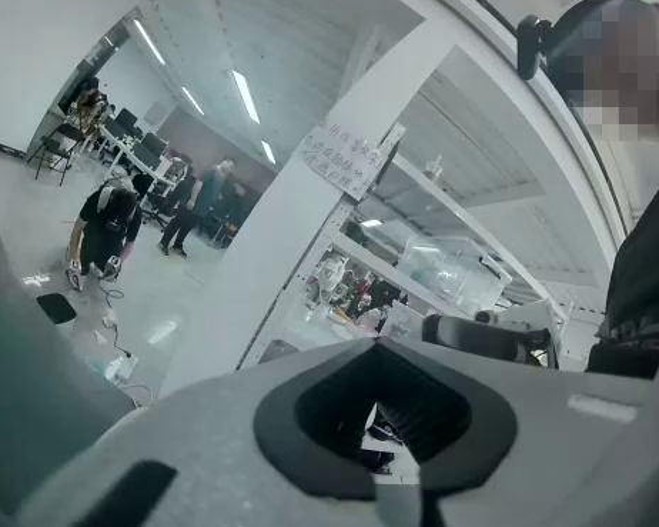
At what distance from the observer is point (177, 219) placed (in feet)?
11.762

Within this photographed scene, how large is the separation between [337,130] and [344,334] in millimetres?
951

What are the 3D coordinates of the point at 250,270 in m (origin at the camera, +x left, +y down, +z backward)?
(0.265, 0.026, -0.720)

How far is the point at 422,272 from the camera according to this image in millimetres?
1092

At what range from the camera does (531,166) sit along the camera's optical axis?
1.060 metres

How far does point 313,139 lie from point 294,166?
12.2 cm

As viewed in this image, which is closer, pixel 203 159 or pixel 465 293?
pixel 465 293

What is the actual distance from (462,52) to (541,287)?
1.571 meters

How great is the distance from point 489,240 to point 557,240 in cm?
208.2

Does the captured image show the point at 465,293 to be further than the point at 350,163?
Yes

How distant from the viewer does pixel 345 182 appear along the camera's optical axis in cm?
72.6

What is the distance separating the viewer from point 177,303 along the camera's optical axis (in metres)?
2.269

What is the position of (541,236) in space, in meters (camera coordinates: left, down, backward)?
(-2.630, -0.267, -1.898)

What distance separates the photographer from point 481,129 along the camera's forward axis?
4.364 feet

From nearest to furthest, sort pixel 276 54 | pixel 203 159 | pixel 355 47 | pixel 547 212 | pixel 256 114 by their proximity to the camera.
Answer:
pixel 355 47
pixel 547 212
pixel 276 54
pixel 256 114
pixel 203 159

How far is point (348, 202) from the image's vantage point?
82.5 cm

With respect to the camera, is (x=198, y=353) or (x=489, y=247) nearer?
(x=198, y=353)

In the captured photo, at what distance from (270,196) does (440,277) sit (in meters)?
0.868

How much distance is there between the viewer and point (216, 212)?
449.9cm

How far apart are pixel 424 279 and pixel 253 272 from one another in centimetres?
82.3

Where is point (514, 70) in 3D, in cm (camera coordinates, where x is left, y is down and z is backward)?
(-112.5, -120.9, -71.3)

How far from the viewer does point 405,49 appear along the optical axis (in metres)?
0.681

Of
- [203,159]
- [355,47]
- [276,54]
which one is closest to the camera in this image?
[355,47]
